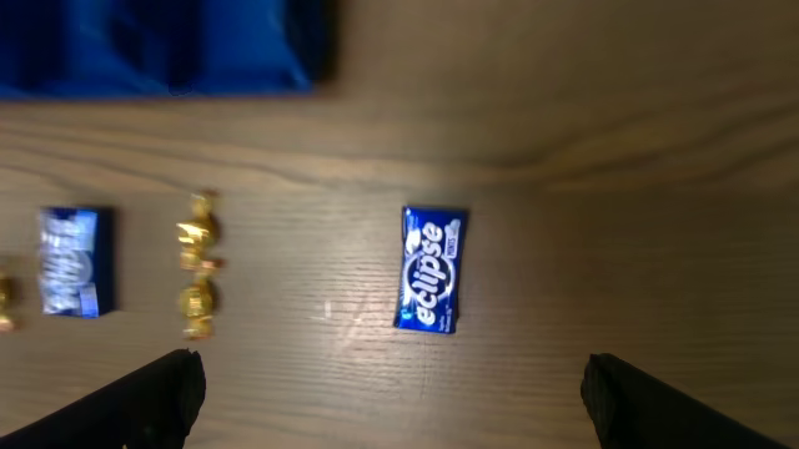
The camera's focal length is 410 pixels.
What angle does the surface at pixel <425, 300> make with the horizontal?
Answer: 2 deg.
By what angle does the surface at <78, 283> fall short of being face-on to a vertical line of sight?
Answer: 11 deg.
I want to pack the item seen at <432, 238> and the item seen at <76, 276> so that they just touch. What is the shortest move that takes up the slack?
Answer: 20.6 centimeters.
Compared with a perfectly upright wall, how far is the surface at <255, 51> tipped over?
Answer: 82 deg.
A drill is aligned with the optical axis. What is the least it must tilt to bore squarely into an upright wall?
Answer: 84 deg.
